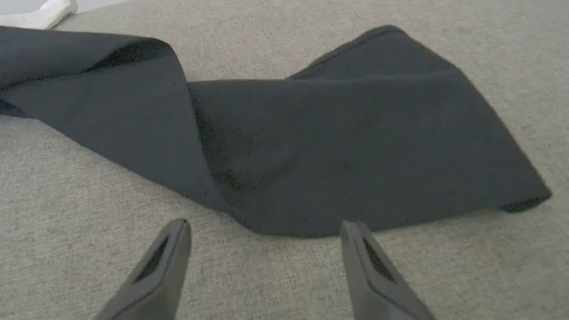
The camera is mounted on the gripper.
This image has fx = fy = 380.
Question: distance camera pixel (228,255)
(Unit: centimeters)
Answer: 13.8 centimeters

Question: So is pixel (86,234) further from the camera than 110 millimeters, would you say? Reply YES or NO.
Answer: YES

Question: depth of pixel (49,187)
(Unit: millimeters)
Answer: 164 millimeters

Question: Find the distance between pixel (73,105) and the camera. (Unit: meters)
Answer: 0.180 meters

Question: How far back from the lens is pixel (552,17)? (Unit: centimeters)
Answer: 24.1 centimeters

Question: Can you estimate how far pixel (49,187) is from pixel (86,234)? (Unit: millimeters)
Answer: 35 millimeters

